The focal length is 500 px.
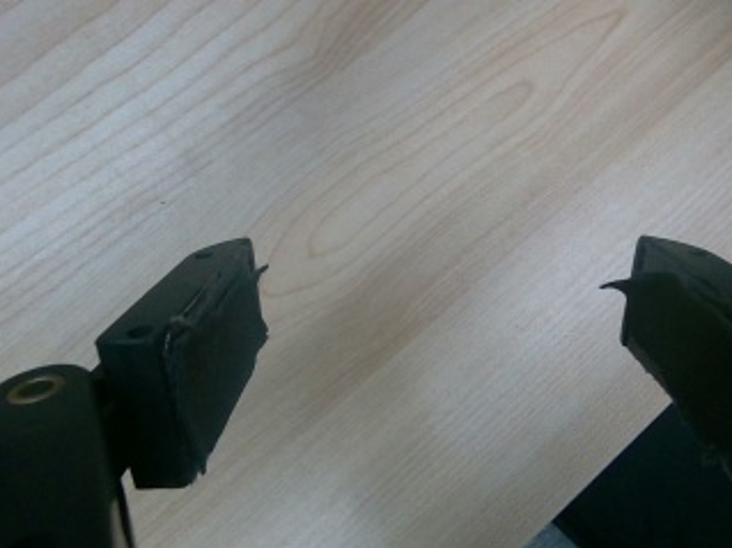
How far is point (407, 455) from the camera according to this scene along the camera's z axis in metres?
0.17

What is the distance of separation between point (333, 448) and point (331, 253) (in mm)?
68

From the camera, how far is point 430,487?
174 millimetres

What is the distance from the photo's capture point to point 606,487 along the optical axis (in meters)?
0.27

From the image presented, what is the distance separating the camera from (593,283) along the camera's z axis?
0.18 meters

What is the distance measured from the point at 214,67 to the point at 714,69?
0.19 meters

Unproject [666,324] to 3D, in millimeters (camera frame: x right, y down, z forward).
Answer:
(54, 9, 85)

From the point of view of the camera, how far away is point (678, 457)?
26.1 centimetres

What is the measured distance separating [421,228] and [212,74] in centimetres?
9.0

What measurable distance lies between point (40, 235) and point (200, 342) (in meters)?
0.13

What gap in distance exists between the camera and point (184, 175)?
176 millimetres

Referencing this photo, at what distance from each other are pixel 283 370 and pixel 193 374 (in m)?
0.10

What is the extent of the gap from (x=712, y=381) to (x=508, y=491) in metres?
0.12

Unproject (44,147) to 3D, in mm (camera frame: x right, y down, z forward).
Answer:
(-107, -42, 174)

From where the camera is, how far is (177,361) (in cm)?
7.3

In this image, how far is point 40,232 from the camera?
0.568 feet

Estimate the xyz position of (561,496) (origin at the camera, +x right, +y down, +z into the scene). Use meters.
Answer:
(0.071, 0.081, 0.175)

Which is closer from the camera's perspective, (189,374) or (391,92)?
(189,374)

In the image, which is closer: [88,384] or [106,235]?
[88,384]

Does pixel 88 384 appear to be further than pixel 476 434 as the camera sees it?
No

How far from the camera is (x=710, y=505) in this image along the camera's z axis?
0.26 m
